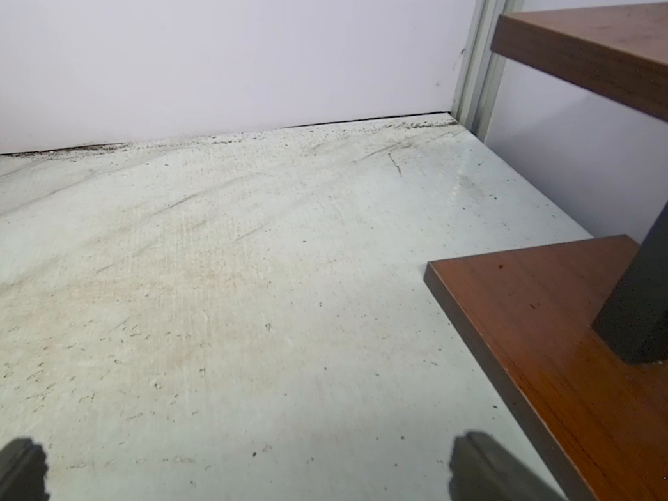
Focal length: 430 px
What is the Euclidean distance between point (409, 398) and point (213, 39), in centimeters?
33.1 cm.
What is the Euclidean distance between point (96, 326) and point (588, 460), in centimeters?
25.9 cm.
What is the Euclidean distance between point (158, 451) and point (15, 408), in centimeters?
8.3 cm.
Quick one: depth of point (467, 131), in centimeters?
51.2 cm.
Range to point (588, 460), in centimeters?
22.1 cm.
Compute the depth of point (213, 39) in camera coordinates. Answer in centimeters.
38.5 cm.
